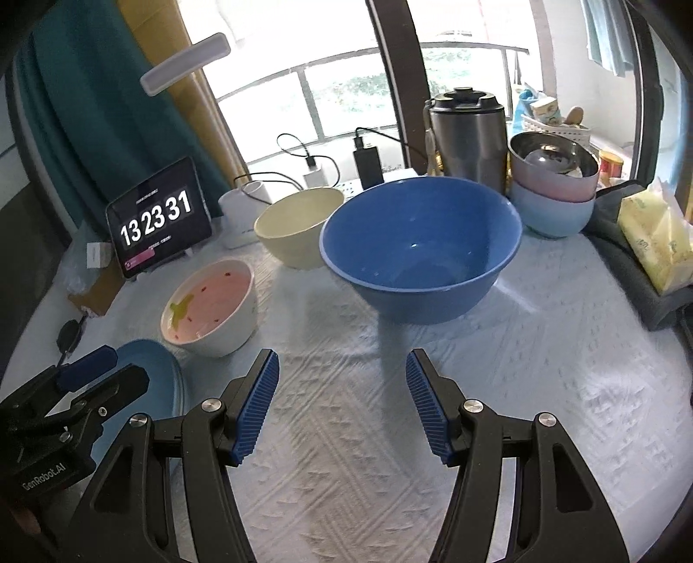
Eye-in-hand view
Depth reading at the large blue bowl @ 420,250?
10.9 inches

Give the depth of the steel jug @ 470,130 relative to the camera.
8.4 inches

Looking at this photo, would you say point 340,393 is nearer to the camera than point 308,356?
Yes

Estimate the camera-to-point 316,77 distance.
56.5 inches

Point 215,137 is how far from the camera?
15.3 inches

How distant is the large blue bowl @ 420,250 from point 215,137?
15.8 inches

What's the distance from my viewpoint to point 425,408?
3.4 inches

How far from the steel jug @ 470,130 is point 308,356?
10.8 inches

